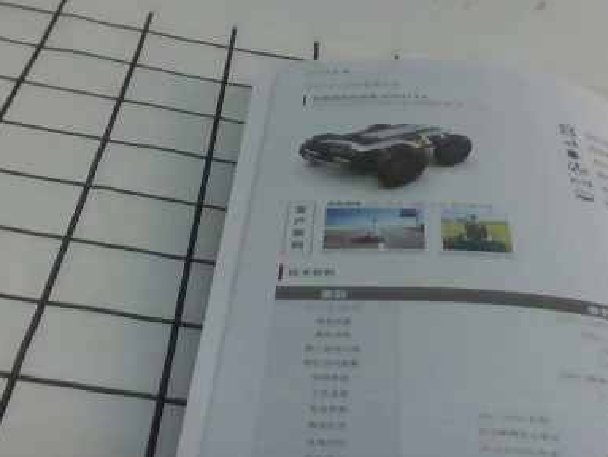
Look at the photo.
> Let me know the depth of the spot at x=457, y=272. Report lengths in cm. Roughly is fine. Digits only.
36
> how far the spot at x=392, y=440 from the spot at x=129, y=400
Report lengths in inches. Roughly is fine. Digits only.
4
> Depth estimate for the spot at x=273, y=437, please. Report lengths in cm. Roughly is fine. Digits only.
30
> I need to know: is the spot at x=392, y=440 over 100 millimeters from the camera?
Yes
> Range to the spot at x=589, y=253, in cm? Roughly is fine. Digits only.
37
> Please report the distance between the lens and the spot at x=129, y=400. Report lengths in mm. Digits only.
339
